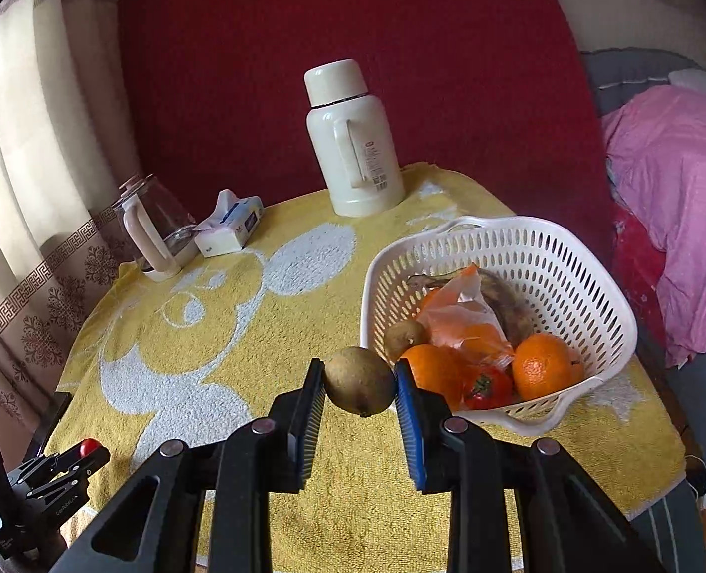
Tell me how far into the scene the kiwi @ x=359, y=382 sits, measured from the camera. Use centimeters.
Around 10.8 centimeters
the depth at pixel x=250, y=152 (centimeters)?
Around 96.0 centimeters
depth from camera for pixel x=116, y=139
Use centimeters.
Around 80.6 centimeters
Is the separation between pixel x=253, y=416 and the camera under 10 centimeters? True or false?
False
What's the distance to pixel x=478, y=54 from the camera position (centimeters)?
Around 72.1 centimeters
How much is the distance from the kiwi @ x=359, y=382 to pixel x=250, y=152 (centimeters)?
Around 105.3 centimeters
